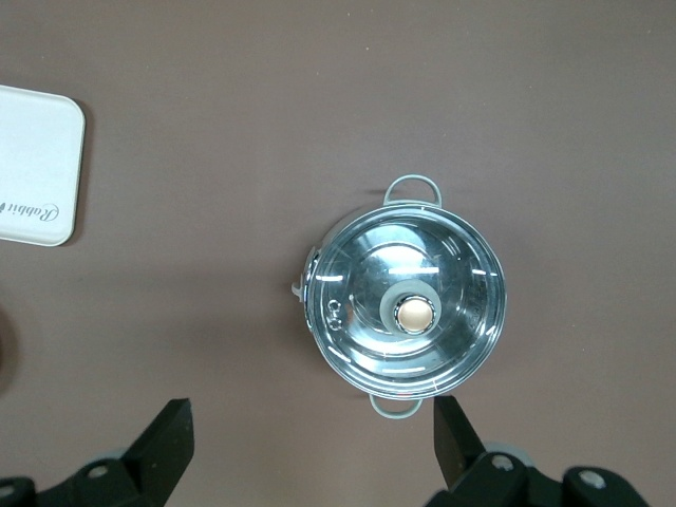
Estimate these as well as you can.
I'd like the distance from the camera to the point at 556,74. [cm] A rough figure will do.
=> I'd say 61 cm.
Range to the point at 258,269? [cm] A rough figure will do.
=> Close to 63 cm.
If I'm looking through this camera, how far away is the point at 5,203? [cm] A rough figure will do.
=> The depth is 60 cm.
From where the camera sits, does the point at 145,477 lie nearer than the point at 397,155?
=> yes
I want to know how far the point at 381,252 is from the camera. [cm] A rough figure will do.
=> Around 61 cm.
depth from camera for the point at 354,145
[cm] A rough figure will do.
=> It's 61 cm away.
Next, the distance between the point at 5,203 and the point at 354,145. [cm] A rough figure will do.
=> The distance is about 53 cm.
